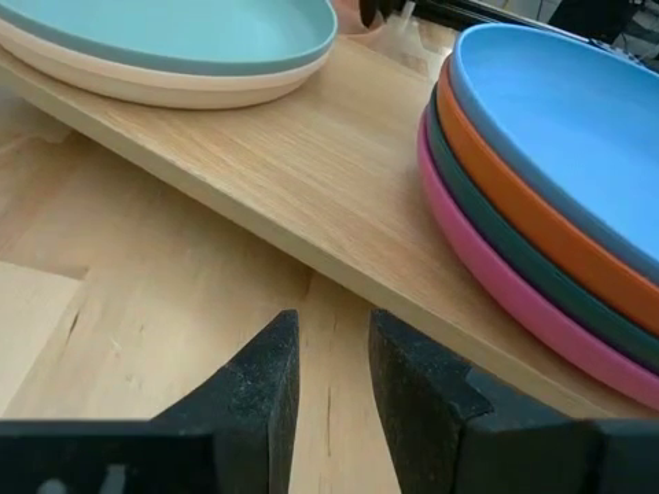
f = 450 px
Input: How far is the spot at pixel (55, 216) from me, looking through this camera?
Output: Its depth is about 19.0 cm.
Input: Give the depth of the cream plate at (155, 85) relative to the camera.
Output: 17.8 cm or so.
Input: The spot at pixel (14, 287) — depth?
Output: About 16.2 cm from the camera.
